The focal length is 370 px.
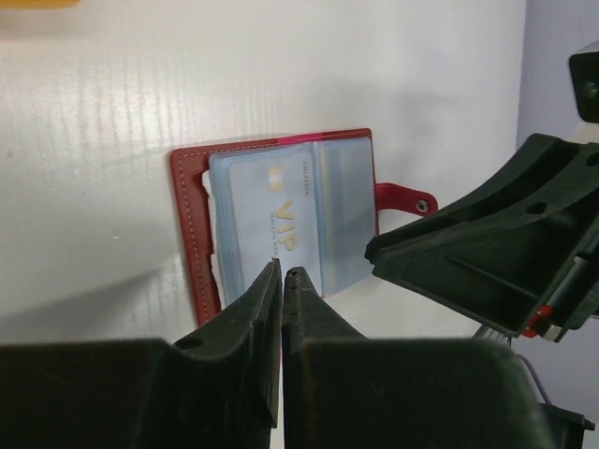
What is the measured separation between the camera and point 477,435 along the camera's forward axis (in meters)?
0.028

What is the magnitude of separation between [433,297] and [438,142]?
0.222 meters

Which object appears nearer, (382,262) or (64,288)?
(64,288)

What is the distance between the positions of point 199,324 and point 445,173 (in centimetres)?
31.5

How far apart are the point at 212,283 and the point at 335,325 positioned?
0.322ft

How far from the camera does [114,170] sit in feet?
0.442

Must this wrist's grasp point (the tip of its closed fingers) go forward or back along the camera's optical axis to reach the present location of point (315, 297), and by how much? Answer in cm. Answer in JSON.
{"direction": "back", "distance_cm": 4.5}

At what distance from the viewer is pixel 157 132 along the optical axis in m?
0.145

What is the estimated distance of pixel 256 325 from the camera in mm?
85

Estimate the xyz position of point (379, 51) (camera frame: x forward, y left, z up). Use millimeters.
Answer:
(264, -56, 128)

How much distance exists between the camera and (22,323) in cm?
11.8

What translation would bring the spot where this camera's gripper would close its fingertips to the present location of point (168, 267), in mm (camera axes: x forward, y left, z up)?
(6, 50, 2)

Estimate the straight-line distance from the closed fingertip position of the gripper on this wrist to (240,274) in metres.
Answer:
0.035

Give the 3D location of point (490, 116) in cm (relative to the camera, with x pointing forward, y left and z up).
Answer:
(49.4, -25.7, 15.3)

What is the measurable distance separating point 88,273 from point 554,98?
72.4cm

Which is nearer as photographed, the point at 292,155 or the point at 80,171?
the point at 80,171

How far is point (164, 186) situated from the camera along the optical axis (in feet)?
0.493

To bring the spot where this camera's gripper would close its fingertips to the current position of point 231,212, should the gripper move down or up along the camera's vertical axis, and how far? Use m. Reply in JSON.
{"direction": "up", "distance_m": 0.026}

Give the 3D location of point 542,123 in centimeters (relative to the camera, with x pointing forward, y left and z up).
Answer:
(62.0, -41.1, 18.0)

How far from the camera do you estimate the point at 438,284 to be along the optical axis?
189 mm

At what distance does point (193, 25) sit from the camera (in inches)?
5.99

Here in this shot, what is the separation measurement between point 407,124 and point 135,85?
23.3 cm

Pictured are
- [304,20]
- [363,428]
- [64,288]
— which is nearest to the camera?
[363,428]

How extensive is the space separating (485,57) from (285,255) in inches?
16.20

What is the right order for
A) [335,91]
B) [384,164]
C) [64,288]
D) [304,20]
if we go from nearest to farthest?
[64,288], [304,20], [335,91], [384,164]

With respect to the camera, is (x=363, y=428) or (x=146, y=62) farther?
(x=146, y=62)

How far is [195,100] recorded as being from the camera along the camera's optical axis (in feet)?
0.514
